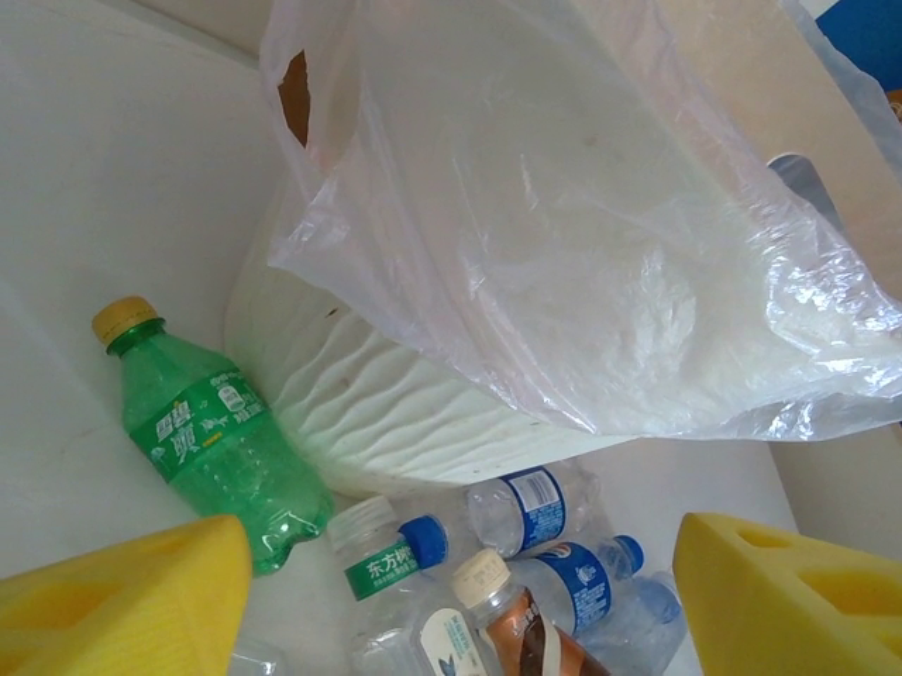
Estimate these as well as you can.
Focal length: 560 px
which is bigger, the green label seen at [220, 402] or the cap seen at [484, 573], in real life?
the green label
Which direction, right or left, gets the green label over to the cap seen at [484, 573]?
right
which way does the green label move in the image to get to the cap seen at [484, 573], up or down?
down
